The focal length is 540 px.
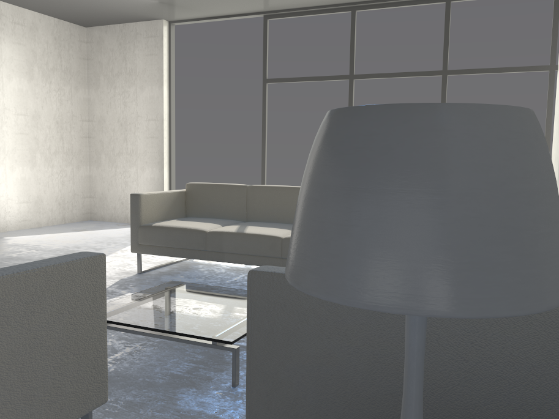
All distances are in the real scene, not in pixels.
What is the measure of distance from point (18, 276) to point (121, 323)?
3.28 feet

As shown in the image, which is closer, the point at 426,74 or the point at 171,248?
the point at 171,248

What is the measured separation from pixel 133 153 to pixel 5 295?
5827 millimetres

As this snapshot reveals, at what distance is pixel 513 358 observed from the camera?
1107mm

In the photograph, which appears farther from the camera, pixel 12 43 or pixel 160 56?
pixel 160 56

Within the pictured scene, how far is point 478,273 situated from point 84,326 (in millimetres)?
1193

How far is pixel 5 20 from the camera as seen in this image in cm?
591

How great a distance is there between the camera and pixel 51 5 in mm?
6000

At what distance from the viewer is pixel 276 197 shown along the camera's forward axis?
13.6ft

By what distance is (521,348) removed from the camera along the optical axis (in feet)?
3.61

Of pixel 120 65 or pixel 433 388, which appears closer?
pixel 433 388

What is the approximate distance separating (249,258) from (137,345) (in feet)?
4.10

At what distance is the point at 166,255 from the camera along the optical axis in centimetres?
388

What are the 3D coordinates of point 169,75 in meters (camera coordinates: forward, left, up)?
(6.67, 1.35, 1.64)

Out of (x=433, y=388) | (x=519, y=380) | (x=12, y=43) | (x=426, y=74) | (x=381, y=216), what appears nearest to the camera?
(x=381, y=216)

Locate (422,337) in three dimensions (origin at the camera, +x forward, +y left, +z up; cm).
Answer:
(70, -19, -17)

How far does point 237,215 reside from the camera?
4.30 metres

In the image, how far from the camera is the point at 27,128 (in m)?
6.24

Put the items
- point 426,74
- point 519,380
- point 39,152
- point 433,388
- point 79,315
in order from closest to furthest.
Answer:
point 519,380 → point 433,388 → point 79,315 → point 426,74 → point 39,152

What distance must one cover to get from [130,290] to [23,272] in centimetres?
228

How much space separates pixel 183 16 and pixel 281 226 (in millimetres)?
3609

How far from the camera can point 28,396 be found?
1293 millimetres

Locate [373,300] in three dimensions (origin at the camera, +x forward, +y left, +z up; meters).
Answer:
(0.56, -0.10, -0.09)
